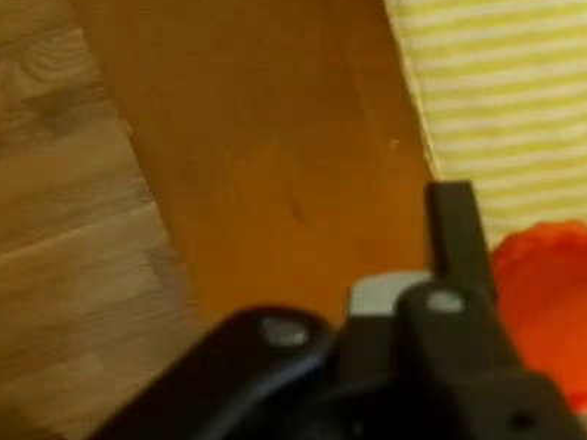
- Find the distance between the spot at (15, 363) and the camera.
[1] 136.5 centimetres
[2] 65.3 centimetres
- 1
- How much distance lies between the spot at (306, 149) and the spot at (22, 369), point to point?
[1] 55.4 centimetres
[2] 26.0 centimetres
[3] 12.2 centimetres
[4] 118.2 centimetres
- 4
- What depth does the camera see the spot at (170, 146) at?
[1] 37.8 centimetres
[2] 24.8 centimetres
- 2
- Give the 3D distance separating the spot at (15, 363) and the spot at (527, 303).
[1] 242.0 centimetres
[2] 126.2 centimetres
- 2
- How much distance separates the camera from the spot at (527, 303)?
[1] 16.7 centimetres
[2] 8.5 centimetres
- 1
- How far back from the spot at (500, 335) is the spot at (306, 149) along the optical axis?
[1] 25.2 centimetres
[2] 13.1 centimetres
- 2
